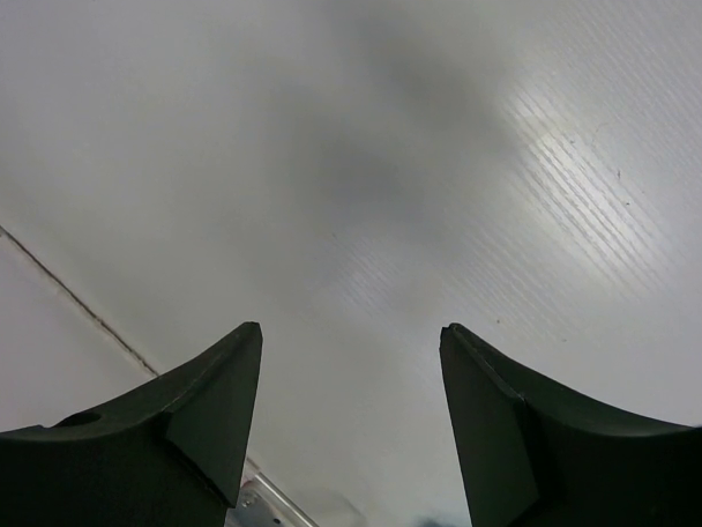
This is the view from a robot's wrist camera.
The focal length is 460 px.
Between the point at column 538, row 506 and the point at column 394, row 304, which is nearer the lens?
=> point at column 538, row 506
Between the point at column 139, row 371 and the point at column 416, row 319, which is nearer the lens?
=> point at column 416, row 319
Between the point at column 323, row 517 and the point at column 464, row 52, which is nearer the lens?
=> point at column 464, row 52
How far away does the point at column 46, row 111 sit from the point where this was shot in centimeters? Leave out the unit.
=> 31.6
